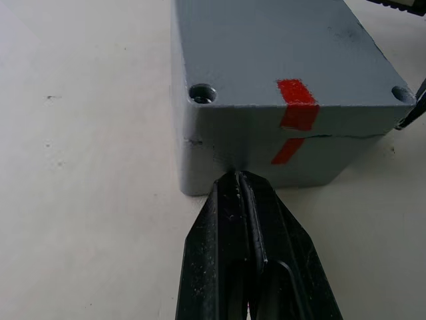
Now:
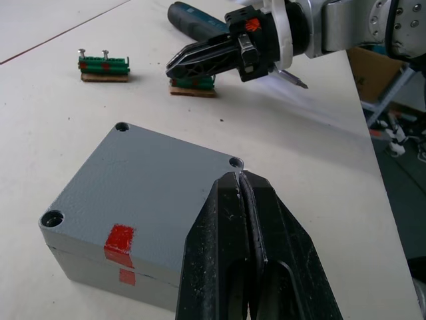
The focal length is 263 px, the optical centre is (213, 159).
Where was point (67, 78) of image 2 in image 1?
out of view
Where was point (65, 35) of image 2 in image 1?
out of view
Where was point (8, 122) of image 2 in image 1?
[56, 16]
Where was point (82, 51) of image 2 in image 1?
out of view
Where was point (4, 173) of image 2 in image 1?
[66, 67]
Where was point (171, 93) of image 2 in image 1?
out of view
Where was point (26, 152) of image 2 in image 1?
[83, 46]
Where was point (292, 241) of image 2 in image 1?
on the gripper
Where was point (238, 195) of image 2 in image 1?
on the gripper
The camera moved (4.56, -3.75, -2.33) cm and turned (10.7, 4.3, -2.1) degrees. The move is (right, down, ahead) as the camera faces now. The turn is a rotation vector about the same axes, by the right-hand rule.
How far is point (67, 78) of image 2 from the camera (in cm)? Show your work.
Match in image 1: out of view, so can't triangulate
Depth ≈ 25.5 cm
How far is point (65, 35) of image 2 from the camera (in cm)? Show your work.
Match in image 1: out of view, so can't triangulate
Depth ≈ 30.7 cm
